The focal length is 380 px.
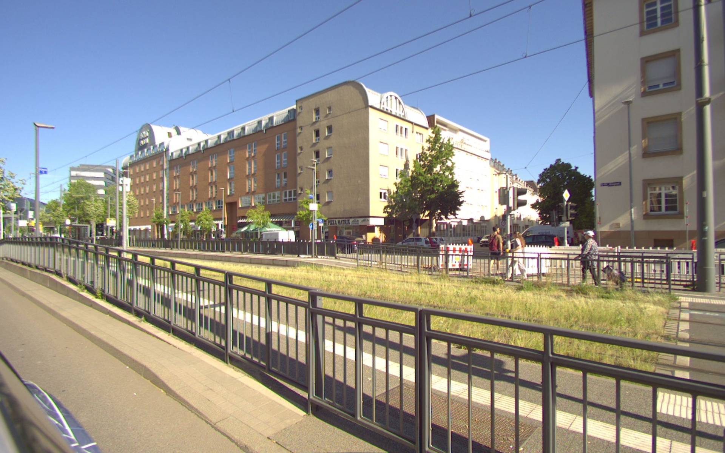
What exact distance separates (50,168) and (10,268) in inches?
175

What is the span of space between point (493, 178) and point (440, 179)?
33903mm

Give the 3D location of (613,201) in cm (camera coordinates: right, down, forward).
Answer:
(1403, -127, 2060)

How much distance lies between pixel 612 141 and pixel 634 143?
995 millimetres

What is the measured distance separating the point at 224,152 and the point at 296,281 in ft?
196

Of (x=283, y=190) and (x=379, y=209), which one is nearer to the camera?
(x=379, y=209)

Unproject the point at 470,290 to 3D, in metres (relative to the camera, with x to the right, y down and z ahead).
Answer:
(2.99, 1.67, 9.93)

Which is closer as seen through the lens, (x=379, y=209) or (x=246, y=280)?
(x=246, y=280)

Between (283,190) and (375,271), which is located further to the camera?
(283,190)

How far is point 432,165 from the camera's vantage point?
140 ft

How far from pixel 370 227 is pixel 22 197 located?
103 ft

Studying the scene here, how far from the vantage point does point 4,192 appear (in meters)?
22.5

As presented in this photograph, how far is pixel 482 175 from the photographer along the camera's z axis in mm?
68816

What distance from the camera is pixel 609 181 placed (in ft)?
68.0

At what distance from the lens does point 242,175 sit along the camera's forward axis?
62.0 meters

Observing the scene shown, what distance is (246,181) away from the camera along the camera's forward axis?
61.2 m

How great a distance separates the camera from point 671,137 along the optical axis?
62.9 ft

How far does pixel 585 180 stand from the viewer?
5043 centimetres

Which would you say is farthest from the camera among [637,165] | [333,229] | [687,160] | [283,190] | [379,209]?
[283,190]

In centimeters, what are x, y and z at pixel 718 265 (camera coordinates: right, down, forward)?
(906, 98, 944)

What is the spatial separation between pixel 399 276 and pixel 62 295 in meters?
9.13

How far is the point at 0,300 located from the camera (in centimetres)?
881

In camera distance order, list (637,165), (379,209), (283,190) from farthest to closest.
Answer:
(283,190) > (379,209) > (637,165)
